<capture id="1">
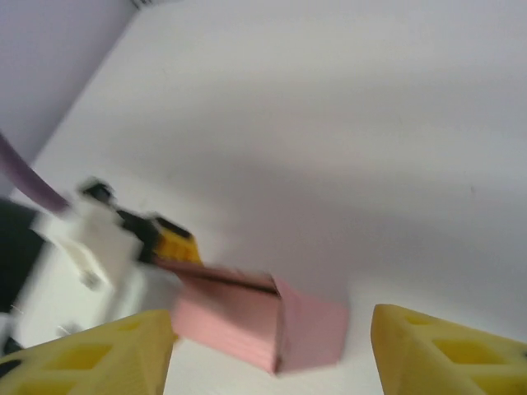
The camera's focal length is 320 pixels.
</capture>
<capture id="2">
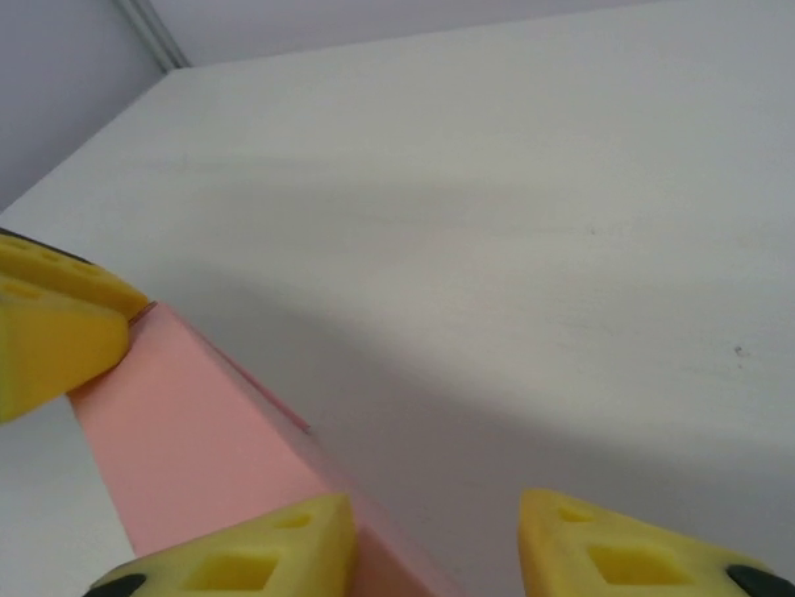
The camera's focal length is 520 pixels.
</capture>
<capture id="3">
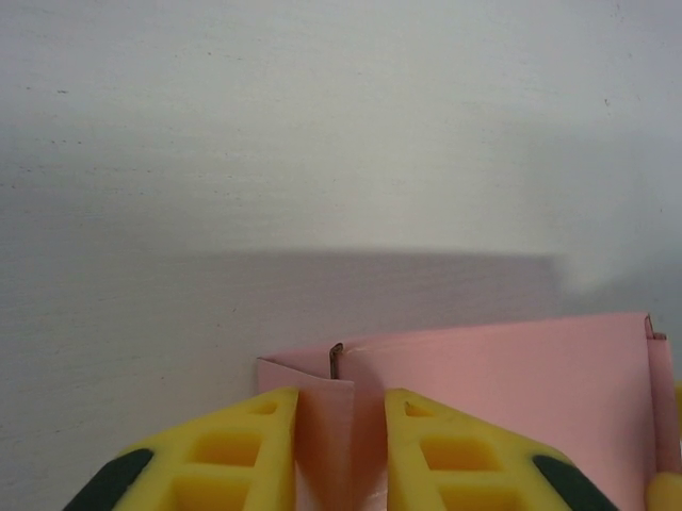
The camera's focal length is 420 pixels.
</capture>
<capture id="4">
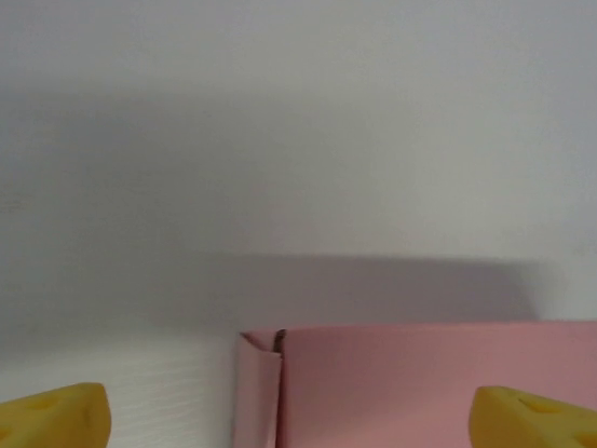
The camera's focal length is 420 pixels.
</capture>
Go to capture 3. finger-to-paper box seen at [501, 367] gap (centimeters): 4.5
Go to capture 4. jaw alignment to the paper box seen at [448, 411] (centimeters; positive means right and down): (4.9, 3.1)
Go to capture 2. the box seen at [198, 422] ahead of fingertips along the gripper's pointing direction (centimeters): 3.9
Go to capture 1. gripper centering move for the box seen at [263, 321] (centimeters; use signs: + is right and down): (-0.2, 5.6)
